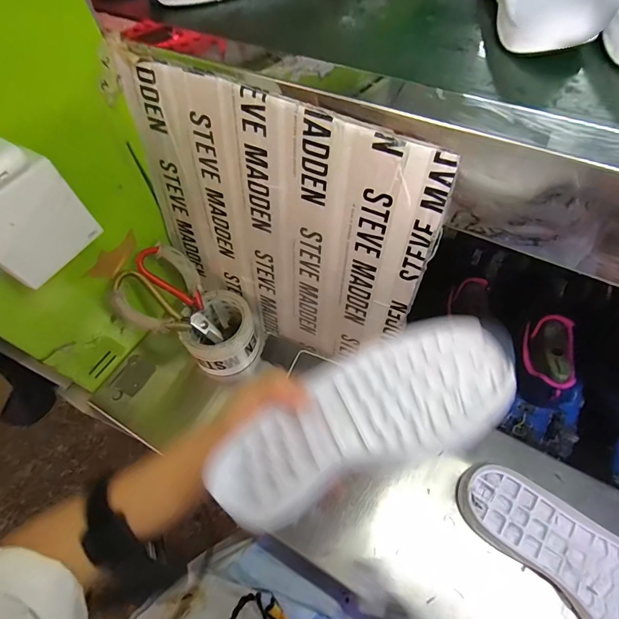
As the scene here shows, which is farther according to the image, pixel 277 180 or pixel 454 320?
pixel 277 180

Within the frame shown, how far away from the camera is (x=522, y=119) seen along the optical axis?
0.254 m

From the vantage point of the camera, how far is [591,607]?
1.233 feet

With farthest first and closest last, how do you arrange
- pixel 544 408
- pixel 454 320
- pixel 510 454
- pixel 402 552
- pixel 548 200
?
pixel 548 200 → pixel 544 408 → pixel 510 454 → pixel 402 552 → pixel 454 320

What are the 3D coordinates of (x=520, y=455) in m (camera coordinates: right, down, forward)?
(0.258, 0.179, 0.461)

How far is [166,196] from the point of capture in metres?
0.465

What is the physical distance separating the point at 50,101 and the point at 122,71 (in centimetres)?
7.4

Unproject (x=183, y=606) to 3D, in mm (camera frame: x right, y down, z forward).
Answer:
(-131, 310, 394)

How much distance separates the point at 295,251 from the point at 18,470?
1378mm

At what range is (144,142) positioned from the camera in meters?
0.422

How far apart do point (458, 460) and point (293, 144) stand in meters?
0.402

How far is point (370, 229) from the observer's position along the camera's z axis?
341 millimetres

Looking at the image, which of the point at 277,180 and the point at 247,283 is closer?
the point at 277,180

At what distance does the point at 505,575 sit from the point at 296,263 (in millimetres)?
400

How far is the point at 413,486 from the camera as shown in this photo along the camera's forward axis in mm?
450

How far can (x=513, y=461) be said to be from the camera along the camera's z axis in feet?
1.493

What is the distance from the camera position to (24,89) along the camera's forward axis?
0.322m

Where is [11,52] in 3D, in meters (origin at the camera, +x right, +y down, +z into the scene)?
(-0.241, -0.208, 0.305)

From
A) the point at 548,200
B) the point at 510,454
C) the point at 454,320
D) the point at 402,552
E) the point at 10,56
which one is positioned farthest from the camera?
the point at 548,200

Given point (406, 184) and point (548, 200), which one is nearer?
point (406, 184)

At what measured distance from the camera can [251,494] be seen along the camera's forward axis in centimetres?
26.8

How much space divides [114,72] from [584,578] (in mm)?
699

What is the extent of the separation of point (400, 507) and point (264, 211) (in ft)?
1.217
